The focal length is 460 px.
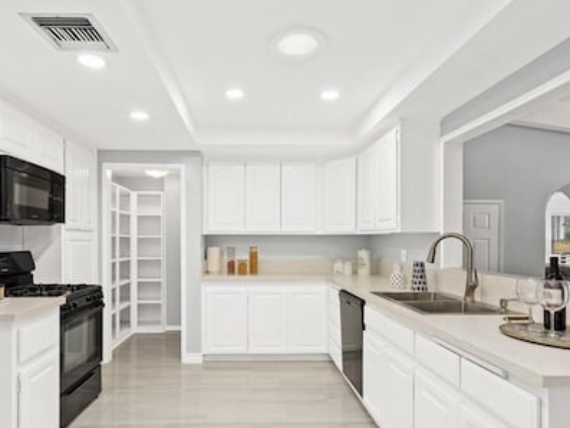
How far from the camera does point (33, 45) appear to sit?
2.20 metres

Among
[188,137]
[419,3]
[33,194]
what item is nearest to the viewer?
[419,3]

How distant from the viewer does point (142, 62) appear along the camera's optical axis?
2.45 meters

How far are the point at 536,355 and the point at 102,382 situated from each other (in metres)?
3.51

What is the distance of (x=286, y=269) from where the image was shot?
17.6ft

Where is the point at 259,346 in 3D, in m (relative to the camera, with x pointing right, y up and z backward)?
(-0.27, -1.35, -4.57)

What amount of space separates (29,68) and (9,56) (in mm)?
158

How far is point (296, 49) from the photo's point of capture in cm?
269

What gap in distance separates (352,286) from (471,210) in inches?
66.9

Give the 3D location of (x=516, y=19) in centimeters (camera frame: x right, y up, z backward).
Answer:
(95, 80, -203)

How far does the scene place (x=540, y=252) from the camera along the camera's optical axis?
486 cm

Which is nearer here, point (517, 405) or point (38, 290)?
point (517, 405)

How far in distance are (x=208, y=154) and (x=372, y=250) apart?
214 cm

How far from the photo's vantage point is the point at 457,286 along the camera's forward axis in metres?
3.21

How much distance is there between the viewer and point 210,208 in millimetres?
4961

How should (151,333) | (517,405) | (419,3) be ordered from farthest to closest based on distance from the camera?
(151,333)
(419,3)
(517,405)

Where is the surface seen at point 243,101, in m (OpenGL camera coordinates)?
(-0.33, 0.87, -3.64)

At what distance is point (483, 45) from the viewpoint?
229cm

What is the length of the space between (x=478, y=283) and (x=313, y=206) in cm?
243

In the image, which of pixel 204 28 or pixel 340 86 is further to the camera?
pixel 340 86

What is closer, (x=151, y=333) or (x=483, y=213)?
(x=483, y=213)

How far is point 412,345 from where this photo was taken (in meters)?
2.30

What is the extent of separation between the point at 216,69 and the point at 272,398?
2.44m
